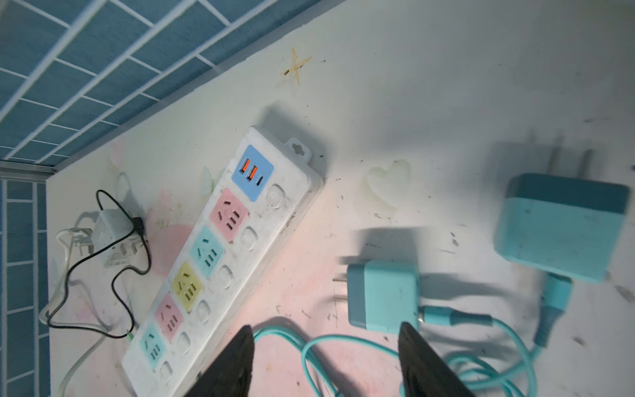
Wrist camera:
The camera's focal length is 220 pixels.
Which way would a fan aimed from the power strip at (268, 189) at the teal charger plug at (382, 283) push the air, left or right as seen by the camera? Right
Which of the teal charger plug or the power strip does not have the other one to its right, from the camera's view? The teal charger plug
